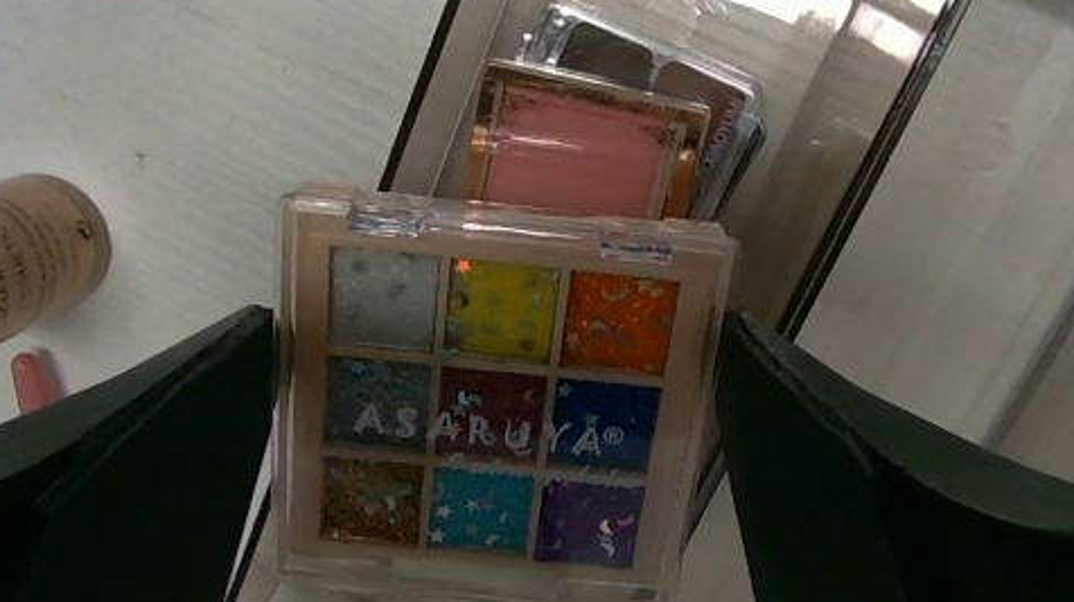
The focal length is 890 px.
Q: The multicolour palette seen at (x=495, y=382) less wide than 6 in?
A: Yes.
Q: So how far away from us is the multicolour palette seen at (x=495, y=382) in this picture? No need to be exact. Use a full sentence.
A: The multicolour palette seen at (x=495, y=382) has a depth from the camera of 5 in.
